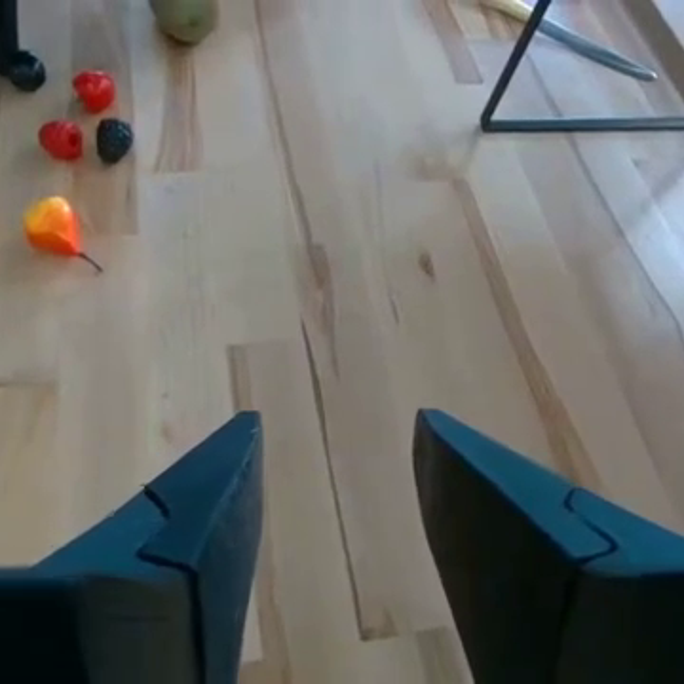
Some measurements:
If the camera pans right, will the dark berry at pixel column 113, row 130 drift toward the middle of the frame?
no
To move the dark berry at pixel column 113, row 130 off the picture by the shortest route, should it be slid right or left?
left
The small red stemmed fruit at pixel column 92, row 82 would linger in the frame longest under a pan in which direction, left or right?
left
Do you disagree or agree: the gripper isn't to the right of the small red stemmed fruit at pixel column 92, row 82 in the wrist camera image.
disagree
